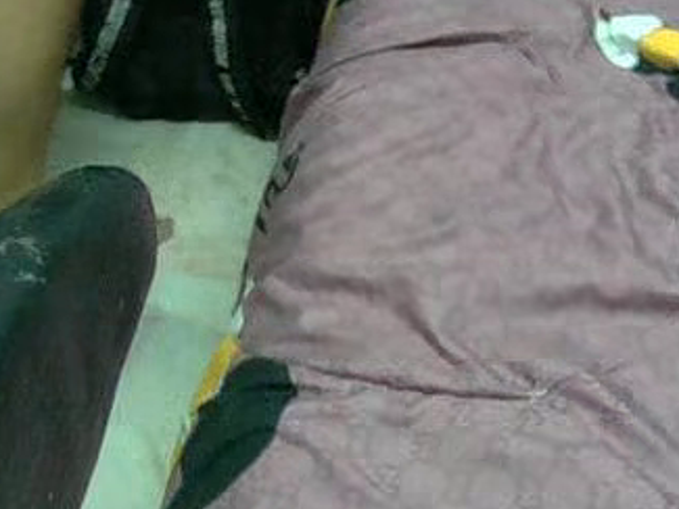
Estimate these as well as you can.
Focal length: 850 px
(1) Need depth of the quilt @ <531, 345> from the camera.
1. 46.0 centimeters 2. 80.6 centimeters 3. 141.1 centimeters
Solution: 1. 46.0 centimeters
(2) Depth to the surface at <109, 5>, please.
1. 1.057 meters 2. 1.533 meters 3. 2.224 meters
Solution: 1. 1.057 meters
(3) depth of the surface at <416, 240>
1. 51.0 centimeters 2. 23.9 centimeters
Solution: 1. 51.0 centimeters
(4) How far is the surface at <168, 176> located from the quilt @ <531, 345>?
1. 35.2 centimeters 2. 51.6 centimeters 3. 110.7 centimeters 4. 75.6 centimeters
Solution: 4. 75.6 centimeters
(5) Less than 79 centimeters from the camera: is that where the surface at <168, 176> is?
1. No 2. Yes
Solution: 1. No
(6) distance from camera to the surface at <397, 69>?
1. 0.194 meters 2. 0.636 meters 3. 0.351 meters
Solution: 2. 0.636 meters
